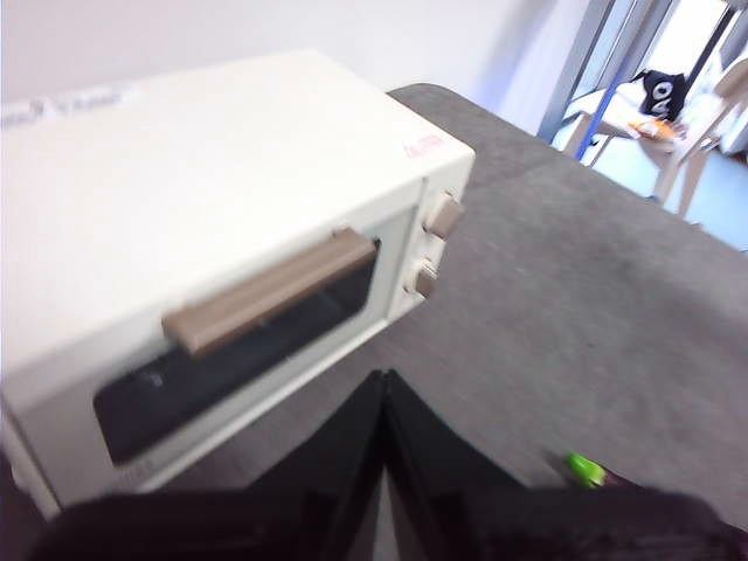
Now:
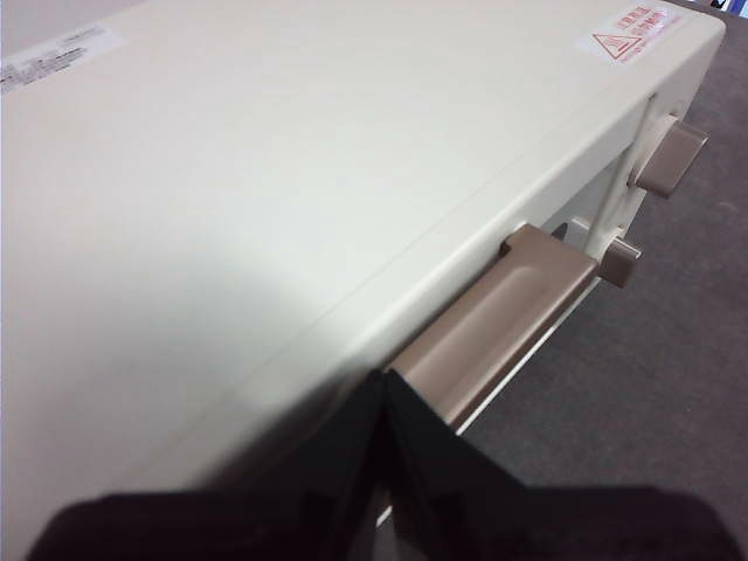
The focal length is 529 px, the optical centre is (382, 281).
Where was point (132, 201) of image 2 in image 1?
[147, 182]
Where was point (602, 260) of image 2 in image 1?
[416, 278]
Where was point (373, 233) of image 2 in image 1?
[268, 213]
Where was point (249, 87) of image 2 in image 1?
[213, 138]
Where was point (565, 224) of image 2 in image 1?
[379, 240]
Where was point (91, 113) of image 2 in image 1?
[123, 136]
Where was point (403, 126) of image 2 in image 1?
[293, 170]
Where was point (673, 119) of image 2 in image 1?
[448, 196]
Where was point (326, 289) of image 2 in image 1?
[241, 231]
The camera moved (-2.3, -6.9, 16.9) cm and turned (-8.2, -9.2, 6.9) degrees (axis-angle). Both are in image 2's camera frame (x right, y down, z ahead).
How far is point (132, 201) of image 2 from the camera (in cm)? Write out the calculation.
Match in image 1: (147, 182)
Lens distortion: small
Corrected for the turn = (147, 182) rotated by (8.2, 9.2, -6.9) degrees = (223, 133)
Disparity in x = 223 - 132 = 91 px
Pixels from centre = 223 - 382 = -159 px
Depth = (focal length × move right - pixels from centre × move ahead) / disparity = (529 × (-2.3) - (-159) × 16.9) / 91 = (-1216.7 - (-2687.1)) / 91 = 1470.4 / 91 = 16.2 cm
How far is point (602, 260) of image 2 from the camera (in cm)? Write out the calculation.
Match in image 1: (416, 278)
Lens distortion: small
Corrected for the turn = (416, 278) rotated by (8.2, 9.2, -6.9) degrees = (498, 191)
Disparity in x = 498 - 602 = -104 px
Pixels from centre = 498 - 382 = 116 px
Depth = (focal length × move right - pixels from centre × move ahead) / disparity = (529 × (-2.3) - 116 × 16.9) / (-104) = (-1216.7 - 1960.4) / (-104) = -3177.1 / (-104) = 30.5 cm
